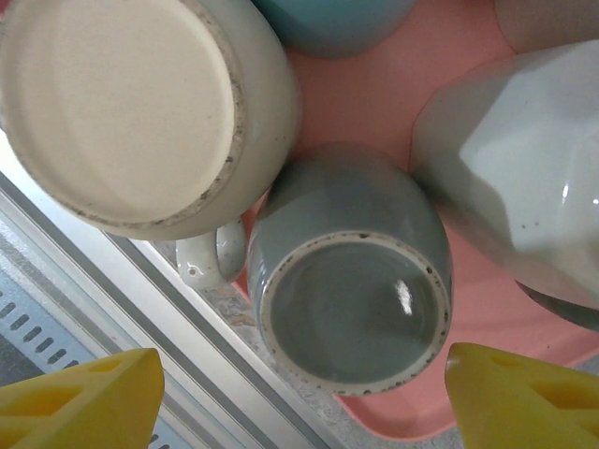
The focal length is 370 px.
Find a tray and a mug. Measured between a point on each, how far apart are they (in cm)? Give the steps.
Tray: at (367, 98), depth ≈ 17.8 cm
Mug: at (350, 257), depth ≈ 9.5 cm
Offset in the image plane ≈ 7.3 cm
Depth offset = 17.8 - 9.5 = 8.3 cm
Total distance = √(offset in the image plane² + depth offset²) = √(7.3² + 8.3²) = 11.1 cm
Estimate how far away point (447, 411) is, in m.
0.222
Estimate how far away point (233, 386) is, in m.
0.237
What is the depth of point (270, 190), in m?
0.138
